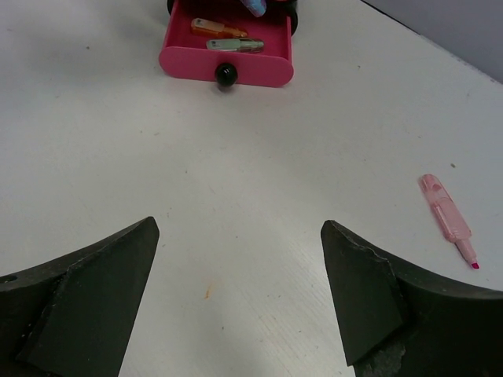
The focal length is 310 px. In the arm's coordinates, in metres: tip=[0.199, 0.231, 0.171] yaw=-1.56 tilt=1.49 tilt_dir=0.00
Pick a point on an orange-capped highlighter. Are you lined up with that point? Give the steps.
Orange-capped highlighter: at (205, 27)
Where the gripper would land if it went straight down: (228, 308)
Offset right in the picture: about -0.056 m
Offset up in the picture: about 0.388 m
Picture right, in the arm's axes = (cos(yaw), sin(yaw)) = (cos(-1.56), sin(-1.56)) = (0.011, -1.000)
Picture up, in the arm's axes = (-sin(yaw), cos(yaw)) = (1.000, 0.011)
Move = offset right * picture right + offset up * picture up = -0.056 * (0.011, -1.000) + 0.388 * (1.000, 0.011) = (0.387, 0.060) m
Goal = tip + move = (0.199, 0.231) + (0.387, 0.060) = (0.586, 0.291) m
Length of the move = sqrt(0.387^2 + 0.060^2) = 0.392 m
Lined up (within 0.02 m)? 0.392 >= 0.02, so no
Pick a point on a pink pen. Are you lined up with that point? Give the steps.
Pink pen: at (457, 232)
Where the gripper would land if it went straight down: (228, 308)
Offset right in the picture: about 0.243 m
Offset up in the picture: about 0.082 m
Picture right, in the arm's axes = (cos(yaw), sin(yaw)) = (cos(-1.56), sin(-1.56)) = (0.011, -1.000)
Picture up, in the arm's axes = (-sin(yaw), cos(yaw)) = (1.000, 0.011)
Move = offset right * picture right + offset up * picture up = 0.243 * (0.011, -1.000) + 0.082 * (1.000, 0.011) = (0.085, -0.242) m
Goal = tip + move = (0.199, 0.231) + (0.085, -0.242) = (0.284, -0.011) m
Length of the move = sqrt(0.085^2 + (-0.242)^2) = 0.256 m
Lined up (within 0.02 m)? 0.256 >= 0.02, so no
